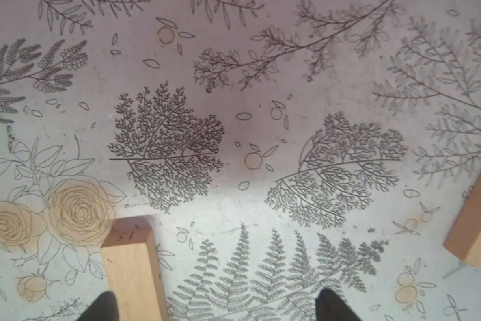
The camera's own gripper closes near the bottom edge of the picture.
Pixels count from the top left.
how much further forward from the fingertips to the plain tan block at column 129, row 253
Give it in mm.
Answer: ~43 mm.
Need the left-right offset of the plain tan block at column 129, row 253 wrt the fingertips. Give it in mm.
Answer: 46 mm left.
